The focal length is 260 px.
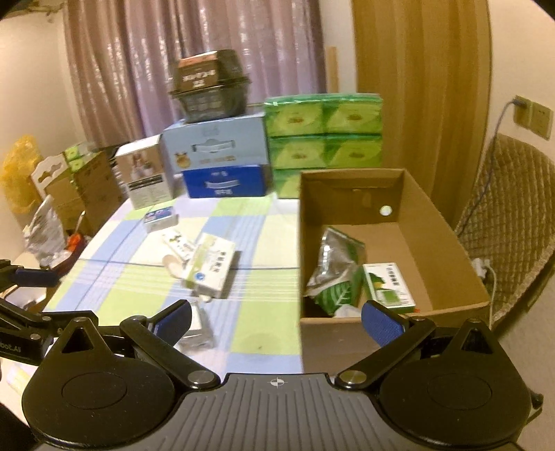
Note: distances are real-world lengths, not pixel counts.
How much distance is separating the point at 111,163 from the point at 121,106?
443 millimetres

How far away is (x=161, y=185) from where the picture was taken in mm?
701

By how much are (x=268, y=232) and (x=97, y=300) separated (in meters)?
0.407

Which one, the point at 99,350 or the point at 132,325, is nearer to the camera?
the point at 99,350

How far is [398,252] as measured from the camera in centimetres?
47.2

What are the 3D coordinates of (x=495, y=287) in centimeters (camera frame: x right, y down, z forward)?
(66.1, 14.4, 56.3)

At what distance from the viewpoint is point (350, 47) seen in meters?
0.618

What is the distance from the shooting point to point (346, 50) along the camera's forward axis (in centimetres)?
67.0

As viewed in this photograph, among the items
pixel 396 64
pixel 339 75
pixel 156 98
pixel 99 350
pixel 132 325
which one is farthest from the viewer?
pixel 156 98

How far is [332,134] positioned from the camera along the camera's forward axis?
544 mm

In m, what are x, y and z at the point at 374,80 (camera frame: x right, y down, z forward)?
(0.292, -0.473, 0.628)

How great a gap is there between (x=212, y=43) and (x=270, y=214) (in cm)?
132.5

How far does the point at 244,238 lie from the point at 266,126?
0.262 metres

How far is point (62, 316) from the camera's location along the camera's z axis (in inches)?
5.40

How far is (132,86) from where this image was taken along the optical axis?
1.345m

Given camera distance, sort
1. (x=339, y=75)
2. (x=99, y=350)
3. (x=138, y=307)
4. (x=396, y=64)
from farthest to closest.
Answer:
(x=339, y=75)
(x=396, y=64)
(x=138, y=307)
(x=99, y=350)

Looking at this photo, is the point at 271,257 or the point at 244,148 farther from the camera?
the point at 244,148

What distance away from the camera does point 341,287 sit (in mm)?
369

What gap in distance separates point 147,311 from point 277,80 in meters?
1.460

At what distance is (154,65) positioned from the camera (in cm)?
127.3

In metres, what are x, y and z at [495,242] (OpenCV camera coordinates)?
(0.680, 0.009, 0.593)

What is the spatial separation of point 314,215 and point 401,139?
18.41 inches
